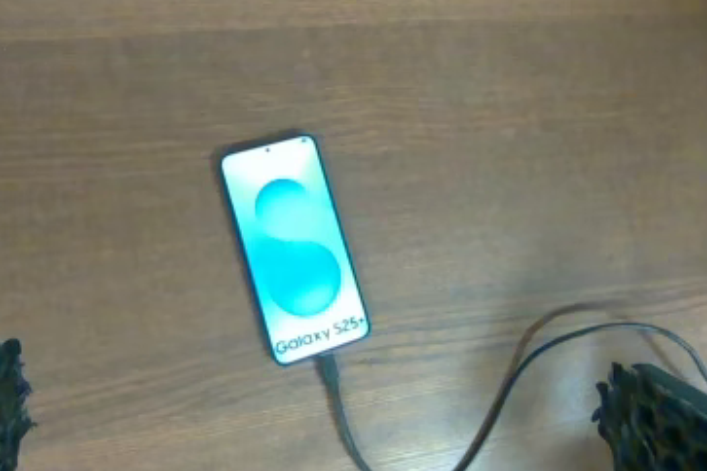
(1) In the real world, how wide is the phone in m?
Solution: 0.074 m
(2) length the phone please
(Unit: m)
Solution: 0.159 m
